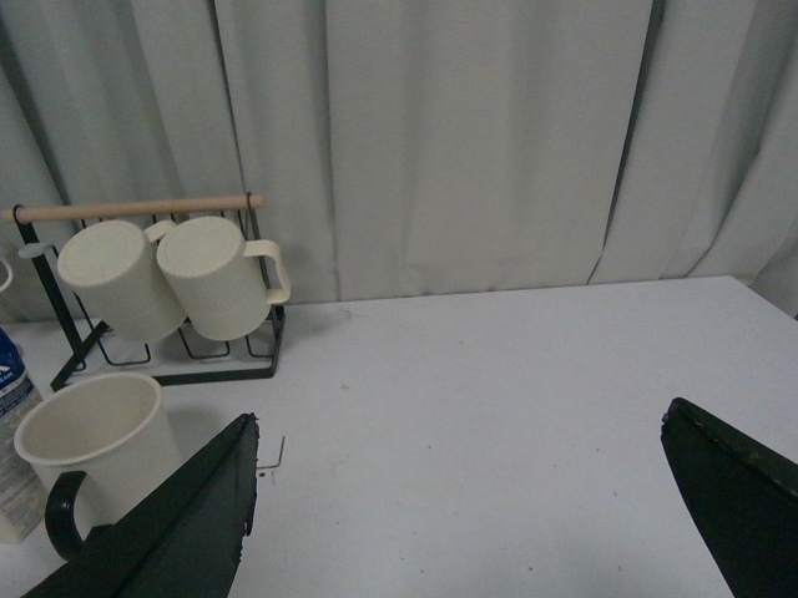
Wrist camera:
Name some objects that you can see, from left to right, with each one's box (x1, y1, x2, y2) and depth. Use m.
- clear plastic bottle: [0, 329, 46, 543], 0.361 m
- black wire mug rack: [2, 193, 286, 390], 0.493 m
- white mug: [14, 373, 182, 528], 0.413 m
- white mug: [57, 221, 186, 341], 0.419 m
- white mug: [157, 217, 291, 340], 0.425 m

